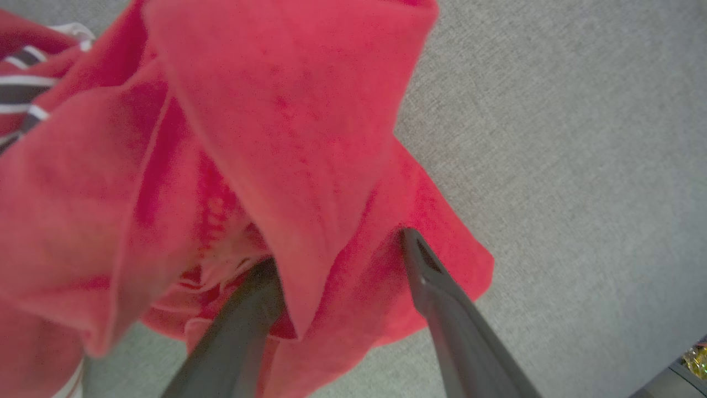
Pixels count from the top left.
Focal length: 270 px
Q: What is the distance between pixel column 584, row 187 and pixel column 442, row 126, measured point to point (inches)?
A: 3.4 in.
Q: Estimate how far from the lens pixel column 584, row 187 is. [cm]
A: 14.3 cm.
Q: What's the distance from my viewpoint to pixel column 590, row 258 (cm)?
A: 15.0 cm.
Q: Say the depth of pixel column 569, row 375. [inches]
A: 6.5 in.
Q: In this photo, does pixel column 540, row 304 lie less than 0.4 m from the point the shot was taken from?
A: Yes.
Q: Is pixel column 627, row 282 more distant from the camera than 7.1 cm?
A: Yes.
